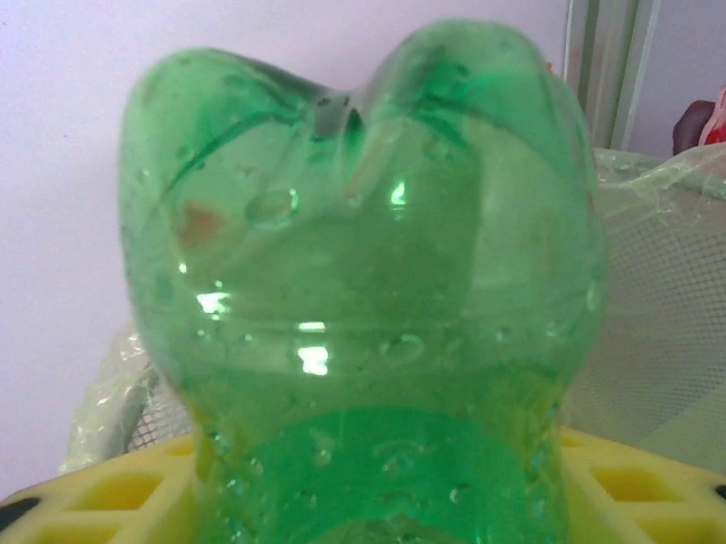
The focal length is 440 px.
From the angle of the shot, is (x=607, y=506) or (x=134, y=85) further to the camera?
(x=134, y=85)

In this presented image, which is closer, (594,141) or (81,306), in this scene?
(81,306)

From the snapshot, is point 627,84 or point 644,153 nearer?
point 627,84

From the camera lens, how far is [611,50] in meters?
0.26

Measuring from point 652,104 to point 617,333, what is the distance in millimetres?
156

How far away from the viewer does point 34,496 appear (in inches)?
2.55

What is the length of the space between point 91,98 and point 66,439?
273 millimetres

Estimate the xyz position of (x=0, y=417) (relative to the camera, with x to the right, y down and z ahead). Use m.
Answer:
(-0.250, 0.099, 0.299)

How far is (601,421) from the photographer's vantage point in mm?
289

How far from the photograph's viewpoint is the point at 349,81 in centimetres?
24.0

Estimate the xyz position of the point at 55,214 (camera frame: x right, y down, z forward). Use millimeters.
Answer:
(-161, -30, 227)

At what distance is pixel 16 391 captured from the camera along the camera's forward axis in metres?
0.29

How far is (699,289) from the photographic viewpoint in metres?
0.18

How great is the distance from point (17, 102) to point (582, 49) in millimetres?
305

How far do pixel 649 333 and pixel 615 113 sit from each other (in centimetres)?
16.1

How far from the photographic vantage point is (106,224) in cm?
24.1

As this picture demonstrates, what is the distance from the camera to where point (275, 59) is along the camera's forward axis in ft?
0.72
